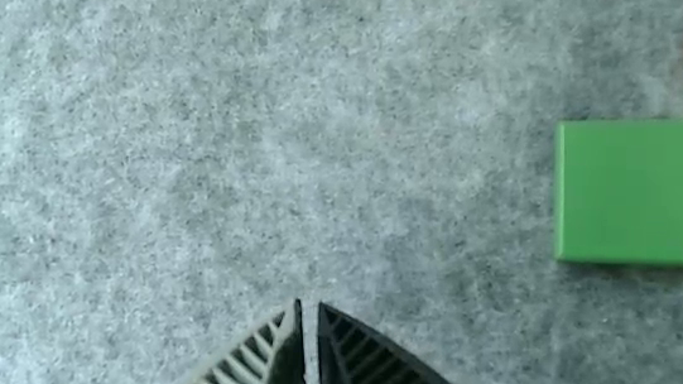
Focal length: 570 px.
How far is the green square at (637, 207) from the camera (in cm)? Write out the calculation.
True size ≈ 3.3 cm
Edges: (637, 120), (637, 263)
Size in pixels = 263 − 120 = 143 px
Distance from the camera = focal length × true size ÷ size in pixels = 570 × 3.3 ÷ 143 = 13.2 cm
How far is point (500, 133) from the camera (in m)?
0.145
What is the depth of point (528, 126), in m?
0.144
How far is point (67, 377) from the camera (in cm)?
16.4
